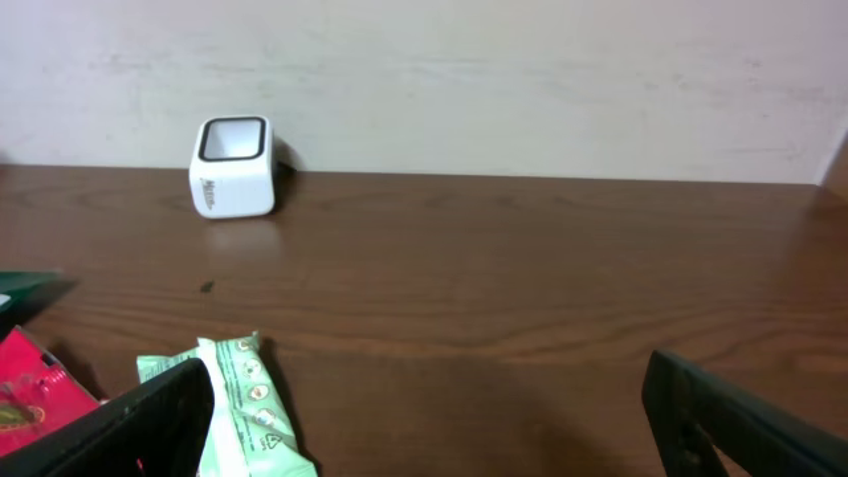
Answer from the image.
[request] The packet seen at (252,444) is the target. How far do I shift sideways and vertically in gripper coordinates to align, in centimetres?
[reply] Left by 9.2 centimetres, down by 12.9 centimetres.
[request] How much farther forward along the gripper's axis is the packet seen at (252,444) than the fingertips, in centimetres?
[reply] Roughly 9.2 centimetres.
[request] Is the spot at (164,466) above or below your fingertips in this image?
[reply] Below.
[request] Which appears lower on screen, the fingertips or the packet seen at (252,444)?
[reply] The packet seen at (252,444).
